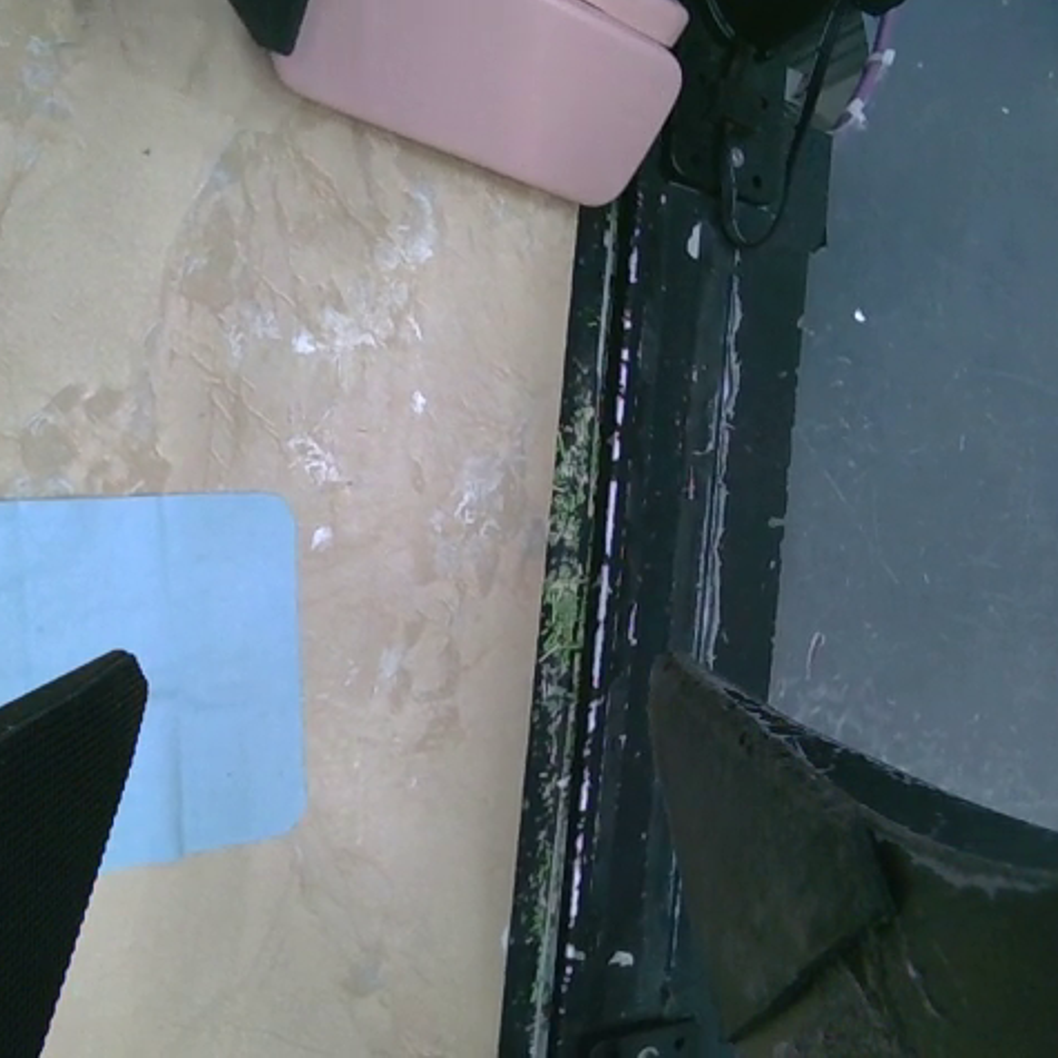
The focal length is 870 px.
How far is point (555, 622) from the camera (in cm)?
39.9
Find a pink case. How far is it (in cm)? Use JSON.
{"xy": [549, 87], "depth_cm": 34.2}
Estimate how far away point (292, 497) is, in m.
0.34
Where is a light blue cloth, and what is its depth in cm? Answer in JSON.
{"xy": [3, 591], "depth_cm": 29.4}
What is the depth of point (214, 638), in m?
0.33
